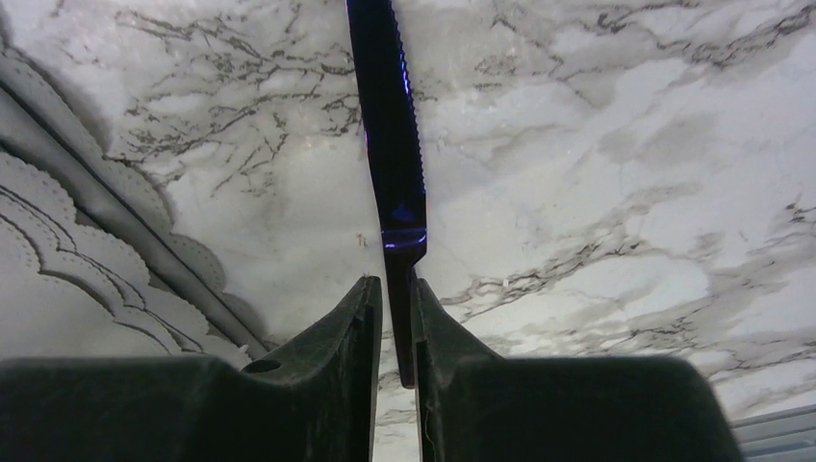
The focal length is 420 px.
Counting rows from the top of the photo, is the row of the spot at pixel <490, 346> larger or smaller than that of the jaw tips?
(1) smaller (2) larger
2
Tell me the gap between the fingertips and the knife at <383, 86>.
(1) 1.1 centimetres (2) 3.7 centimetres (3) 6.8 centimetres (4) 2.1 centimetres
3
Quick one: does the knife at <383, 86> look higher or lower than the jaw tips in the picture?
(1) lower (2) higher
2
